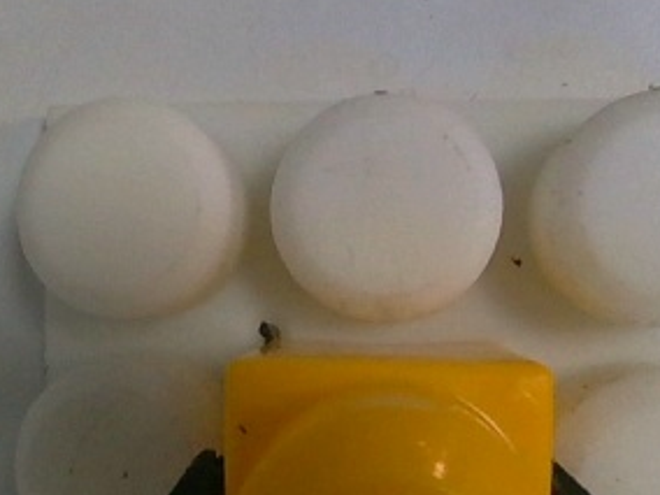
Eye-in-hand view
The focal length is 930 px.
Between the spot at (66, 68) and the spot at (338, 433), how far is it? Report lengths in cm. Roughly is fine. 8 centimetres
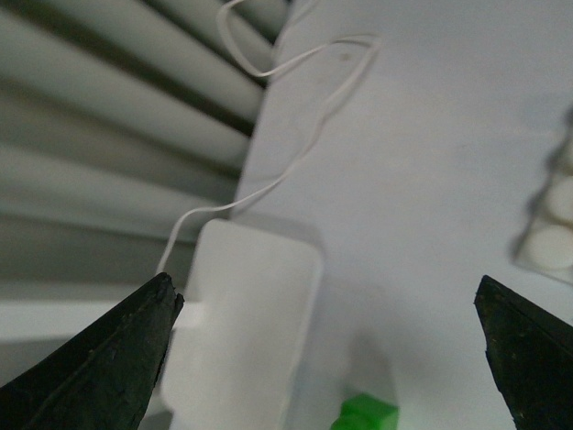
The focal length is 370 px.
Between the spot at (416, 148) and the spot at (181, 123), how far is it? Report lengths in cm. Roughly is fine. 24 centimetres
